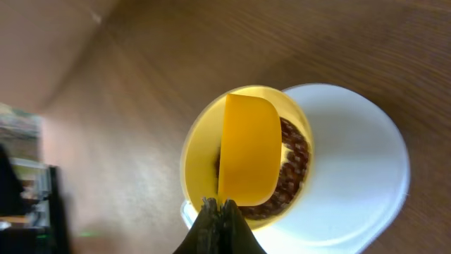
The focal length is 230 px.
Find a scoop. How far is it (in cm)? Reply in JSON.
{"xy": [246, 149], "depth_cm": 11.0}
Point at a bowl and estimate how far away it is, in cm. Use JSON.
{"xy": [192, 159], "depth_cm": 21.0}
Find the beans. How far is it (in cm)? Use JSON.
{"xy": [292, 166], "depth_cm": 18.7}
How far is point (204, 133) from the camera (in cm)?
20.3
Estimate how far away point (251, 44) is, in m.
0.337
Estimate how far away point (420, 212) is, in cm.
17.5
